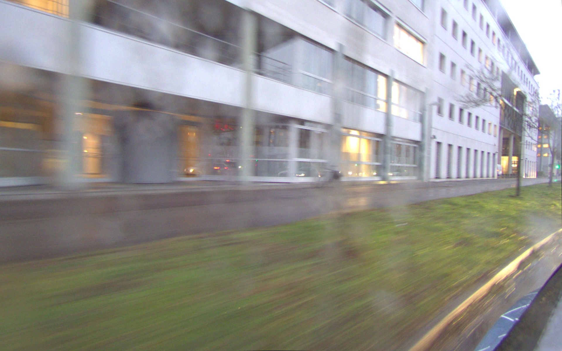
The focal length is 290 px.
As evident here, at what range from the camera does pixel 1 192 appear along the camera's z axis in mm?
7197

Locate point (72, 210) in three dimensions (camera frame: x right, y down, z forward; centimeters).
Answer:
(-391, 71, 554)

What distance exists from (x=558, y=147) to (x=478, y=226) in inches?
850

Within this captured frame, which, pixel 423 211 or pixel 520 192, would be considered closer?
pixel 423 211

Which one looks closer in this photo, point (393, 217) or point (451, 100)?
point (393, 217)

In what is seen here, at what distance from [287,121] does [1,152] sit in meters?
9.62

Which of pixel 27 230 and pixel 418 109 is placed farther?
pixel 418 109

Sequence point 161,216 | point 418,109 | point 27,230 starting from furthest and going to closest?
1. point 418,109
2. point 161,216
3. point 27,230

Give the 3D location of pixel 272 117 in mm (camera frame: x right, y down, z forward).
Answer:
(-213, -2326, 12896)

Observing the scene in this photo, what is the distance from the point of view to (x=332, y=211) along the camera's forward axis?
20.1 ft

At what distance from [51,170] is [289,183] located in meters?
8.11

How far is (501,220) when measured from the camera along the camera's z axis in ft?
24.3

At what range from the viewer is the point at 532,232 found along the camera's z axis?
21.3ft

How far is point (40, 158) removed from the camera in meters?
8.59

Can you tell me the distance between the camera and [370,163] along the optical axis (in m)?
17.4

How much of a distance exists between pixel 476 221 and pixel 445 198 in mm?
3352

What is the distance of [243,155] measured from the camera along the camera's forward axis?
10.9 metres

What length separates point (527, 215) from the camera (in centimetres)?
834

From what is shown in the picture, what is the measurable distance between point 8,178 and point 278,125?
9306 mm

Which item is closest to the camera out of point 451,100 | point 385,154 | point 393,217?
point 393,217

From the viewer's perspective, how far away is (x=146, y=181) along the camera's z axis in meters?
10.4

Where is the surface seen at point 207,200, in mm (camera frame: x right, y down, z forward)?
(-1833, 710, 7580)

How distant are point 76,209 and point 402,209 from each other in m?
7.27
